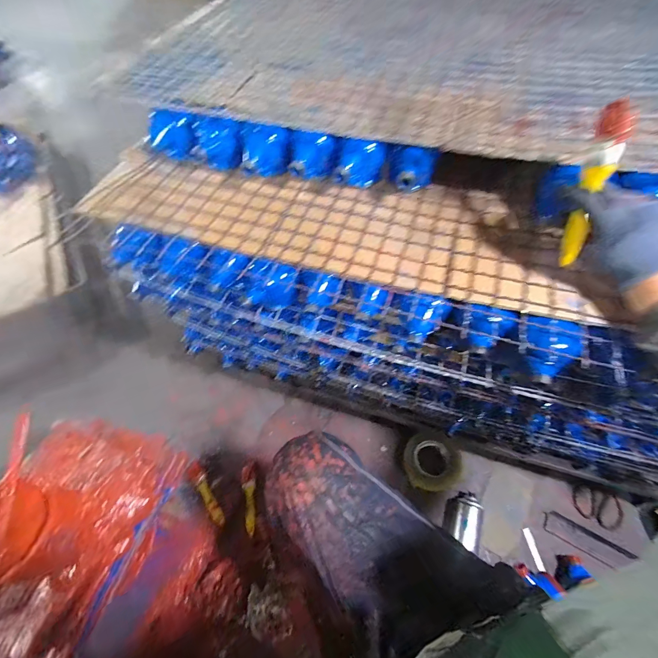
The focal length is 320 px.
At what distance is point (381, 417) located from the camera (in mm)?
881

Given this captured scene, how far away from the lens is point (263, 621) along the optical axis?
668 mm

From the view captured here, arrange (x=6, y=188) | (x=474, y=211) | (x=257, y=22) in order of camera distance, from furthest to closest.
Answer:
(x=6, y=188) > (x=257, y=22) > (x=474, y=211)

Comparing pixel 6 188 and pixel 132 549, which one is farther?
pixel 6 188

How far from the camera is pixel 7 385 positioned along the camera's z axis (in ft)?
3.62

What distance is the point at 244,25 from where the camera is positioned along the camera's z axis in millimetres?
752

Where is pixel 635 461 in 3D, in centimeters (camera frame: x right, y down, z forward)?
(61.5, 26.6, 64.3)

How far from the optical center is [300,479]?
446 millimetres

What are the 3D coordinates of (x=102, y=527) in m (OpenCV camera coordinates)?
(-0.372, 0.326, 0.527)

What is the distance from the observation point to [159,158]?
62.6cm

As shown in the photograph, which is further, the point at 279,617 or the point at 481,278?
the point at 279,617

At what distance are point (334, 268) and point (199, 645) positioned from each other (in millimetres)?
836

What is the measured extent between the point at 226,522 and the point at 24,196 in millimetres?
1884

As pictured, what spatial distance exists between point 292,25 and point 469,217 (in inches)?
24.24

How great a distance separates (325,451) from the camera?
47.1cm

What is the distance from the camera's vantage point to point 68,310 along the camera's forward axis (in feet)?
3.75

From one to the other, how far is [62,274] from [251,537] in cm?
115.4

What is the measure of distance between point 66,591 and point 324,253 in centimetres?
66.1

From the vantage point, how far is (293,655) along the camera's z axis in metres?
0.67

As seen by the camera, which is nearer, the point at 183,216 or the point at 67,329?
the point at 183,216

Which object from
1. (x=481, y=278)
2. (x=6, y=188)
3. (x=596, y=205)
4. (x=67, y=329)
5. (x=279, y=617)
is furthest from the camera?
(x=6, y=188)

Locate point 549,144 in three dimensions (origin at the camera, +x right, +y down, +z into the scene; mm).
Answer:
(306, -255, 447)

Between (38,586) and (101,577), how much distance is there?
8.2 centimetres
